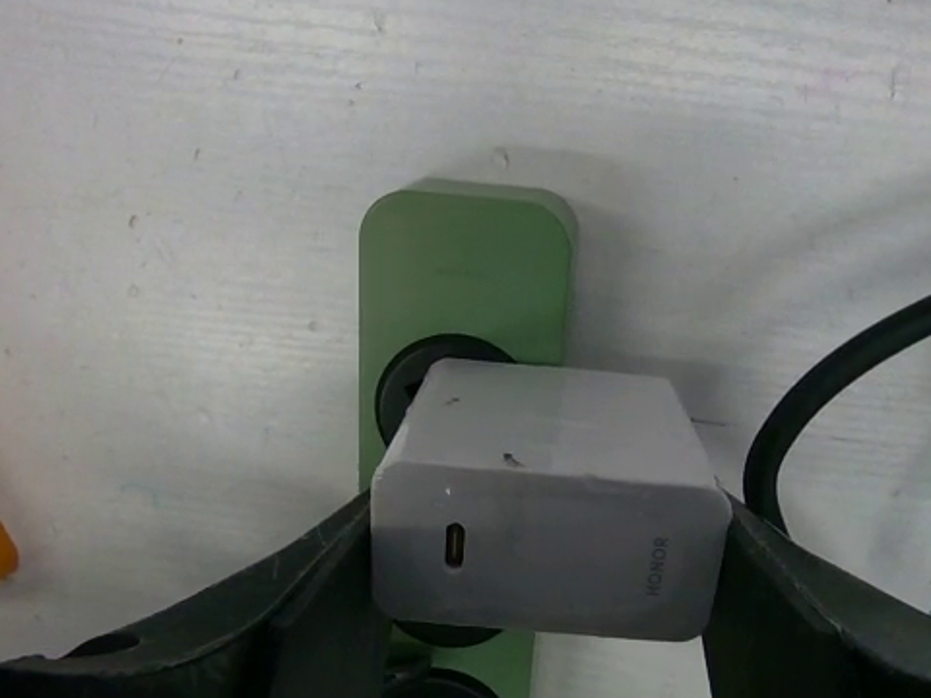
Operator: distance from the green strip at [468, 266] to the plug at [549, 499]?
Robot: 2.7in
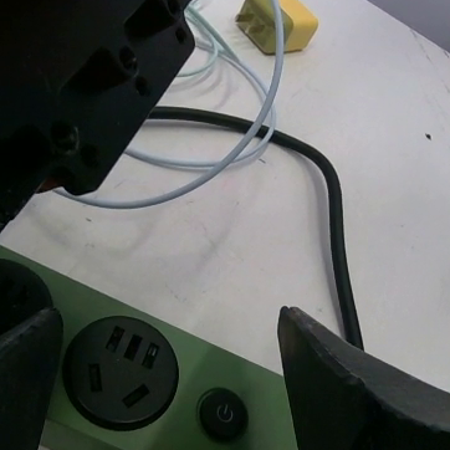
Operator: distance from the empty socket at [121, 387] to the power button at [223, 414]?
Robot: 1.4in
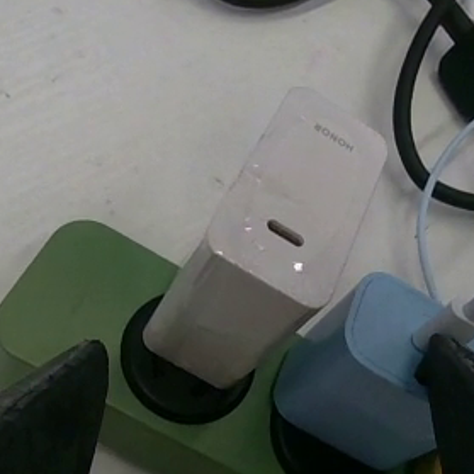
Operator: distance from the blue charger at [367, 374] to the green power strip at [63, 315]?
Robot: 3.2in
